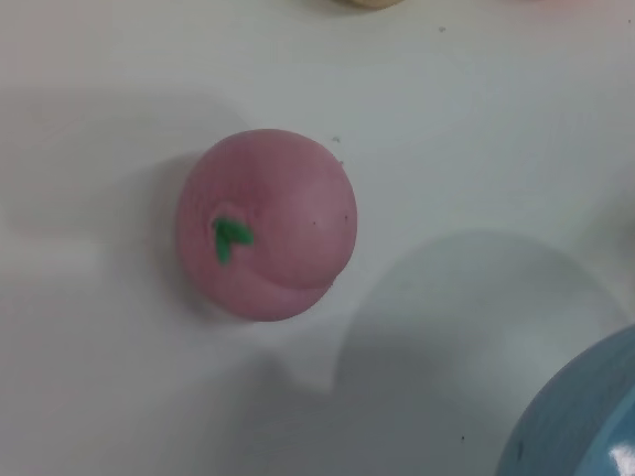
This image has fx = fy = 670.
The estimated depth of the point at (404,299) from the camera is 0.263 meters.
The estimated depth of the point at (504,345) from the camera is 0.270 meters.
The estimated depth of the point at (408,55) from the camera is 0.296 meters.
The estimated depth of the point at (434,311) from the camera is 0.266 meters.
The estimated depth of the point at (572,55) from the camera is 0.324 meters.
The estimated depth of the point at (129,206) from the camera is 0.243 meters.
